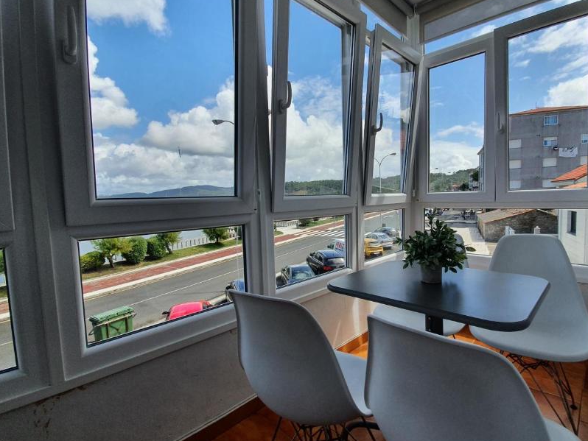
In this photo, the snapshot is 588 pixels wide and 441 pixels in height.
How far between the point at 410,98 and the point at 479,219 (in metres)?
1.33

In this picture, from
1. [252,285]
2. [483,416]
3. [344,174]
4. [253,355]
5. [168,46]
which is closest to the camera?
[483,416]

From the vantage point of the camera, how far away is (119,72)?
1.35 metres

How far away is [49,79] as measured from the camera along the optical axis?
1210 millimetres

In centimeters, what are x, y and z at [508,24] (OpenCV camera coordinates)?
(178, -163, 233)

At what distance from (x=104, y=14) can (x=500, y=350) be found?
265 cm

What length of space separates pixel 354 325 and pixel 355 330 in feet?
0.21

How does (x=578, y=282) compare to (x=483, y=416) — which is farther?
(x=578, y=282)

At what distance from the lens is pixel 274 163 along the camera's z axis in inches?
73.5

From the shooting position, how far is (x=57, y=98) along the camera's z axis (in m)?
1.20

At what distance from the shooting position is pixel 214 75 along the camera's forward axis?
161 centimetres

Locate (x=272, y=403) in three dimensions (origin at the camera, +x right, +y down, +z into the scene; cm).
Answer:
(-7, 63, 109)

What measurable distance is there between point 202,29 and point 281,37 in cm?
44

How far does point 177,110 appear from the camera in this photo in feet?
4.99

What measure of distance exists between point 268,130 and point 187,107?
18.7 inches

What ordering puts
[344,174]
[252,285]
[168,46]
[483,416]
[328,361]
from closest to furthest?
[483,416]
[328,361]
[168,46]
[252,285]
[344,174]

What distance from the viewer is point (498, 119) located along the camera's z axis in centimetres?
241

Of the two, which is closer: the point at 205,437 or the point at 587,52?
the point at 205,437

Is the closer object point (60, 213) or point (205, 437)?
point (60, 213)

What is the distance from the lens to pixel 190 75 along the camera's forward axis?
1537 mm

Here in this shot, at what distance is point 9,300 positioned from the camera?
122cm

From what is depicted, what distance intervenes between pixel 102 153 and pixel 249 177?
26.9 inches

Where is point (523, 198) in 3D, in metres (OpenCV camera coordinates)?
(1.94, -0.19, 2.38)
